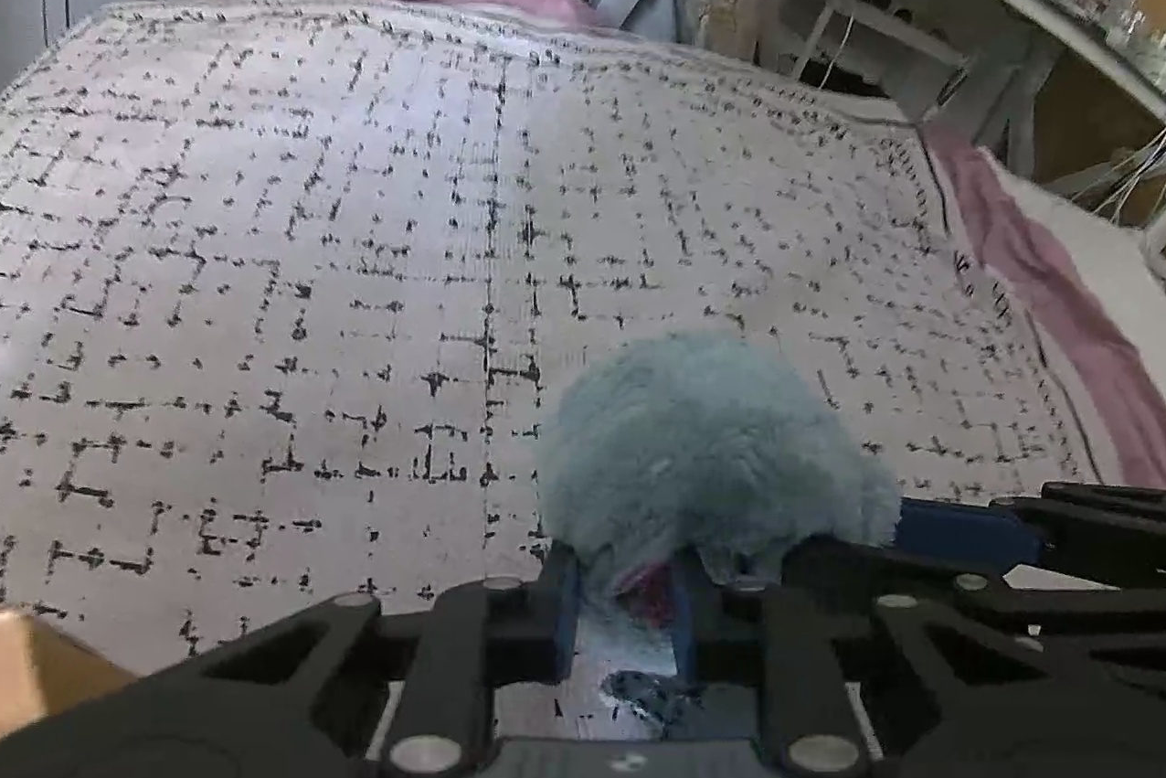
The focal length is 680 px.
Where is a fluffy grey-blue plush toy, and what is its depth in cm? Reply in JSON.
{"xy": [686, 440], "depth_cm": 13.5}
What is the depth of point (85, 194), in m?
0.26
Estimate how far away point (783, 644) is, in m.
0.08
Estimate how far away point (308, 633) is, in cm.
9.0
